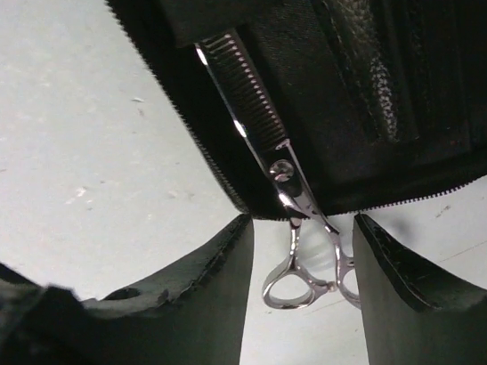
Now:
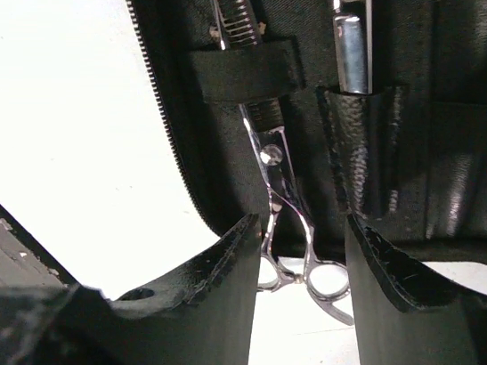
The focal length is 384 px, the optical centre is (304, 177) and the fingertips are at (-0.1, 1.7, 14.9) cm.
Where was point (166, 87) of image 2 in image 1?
[140, 32]
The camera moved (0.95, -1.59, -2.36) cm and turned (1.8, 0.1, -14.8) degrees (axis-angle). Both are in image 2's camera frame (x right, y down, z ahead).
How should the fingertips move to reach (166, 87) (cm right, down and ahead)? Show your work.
Same point in image 1: (140, 32)
Lens distortion: small
Corrected for the turn = (140, 32) rotated by (-1.8, -0.1, 14.8) degrees = (182, 9)
Disparity in y = 9 - 87 = -78 px
Pixels from centre = 9 - 177 = -168 px
Depth = (focal length × move down - pixels from centre × move ahead) / disparity = (384 × (-1.59) - (-168) × (-2.36)) / (-78) = (-610.56 - 396.48) / (-78) = -1007.04 / (-78) = 12.9 cm
Right of the camera = (x - centre x) × depth / focal length = (166 - 304) × 12.9 / 384 = -4.6 cm
Down from the camera = (y - centre y) × depth / focal length = (87 - 177) × 12.9 / 384 = -3.0 cm
Offset = (right, down, depth) - fingertips = (-4.6, -3.0, 12.9) - (-0.1, 1.7, 14.9) = (-4.5, -4.7, -2.0) cm
Between the fingers? no
